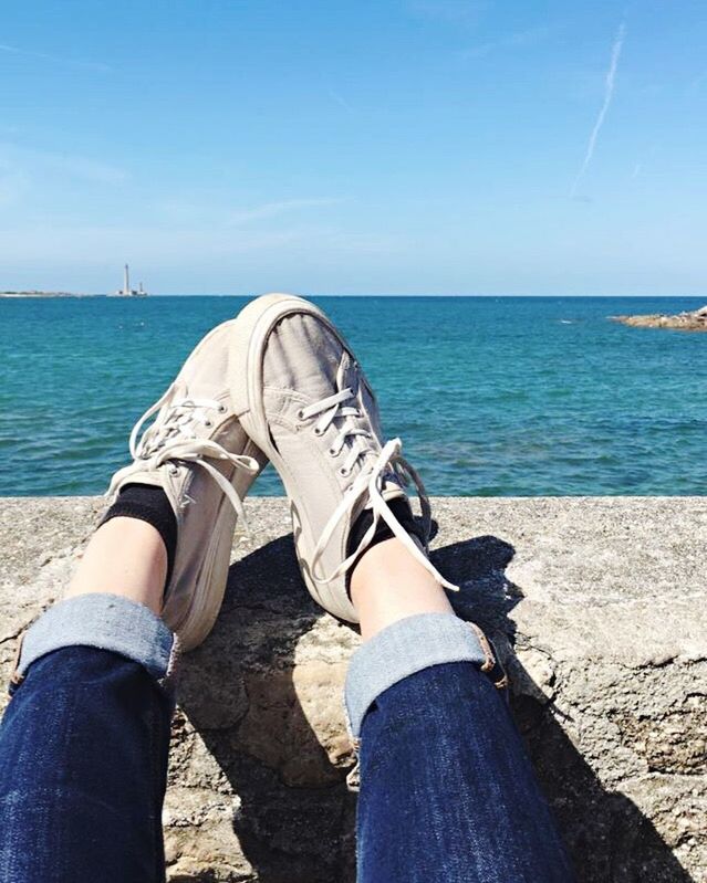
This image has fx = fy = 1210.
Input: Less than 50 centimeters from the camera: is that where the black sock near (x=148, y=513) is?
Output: No.
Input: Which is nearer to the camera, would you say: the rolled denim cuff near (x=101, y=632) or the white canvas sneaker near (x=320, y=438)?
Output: the rolled denim cuff
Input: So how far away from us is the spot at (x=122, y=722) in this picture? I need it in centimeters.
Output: The spot at (x=122, y=722) sits about 71.1 centimeters away.
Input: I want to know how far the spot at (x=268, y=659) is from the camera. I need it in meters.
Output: Around 0.845 meters.
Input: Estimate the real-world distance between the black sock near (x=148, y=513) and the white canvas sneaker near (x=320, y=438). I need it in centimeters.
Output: Just about 16.3 centimeters.
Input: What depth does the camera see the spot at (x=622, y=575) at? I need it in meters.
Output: About 0.936 meters.
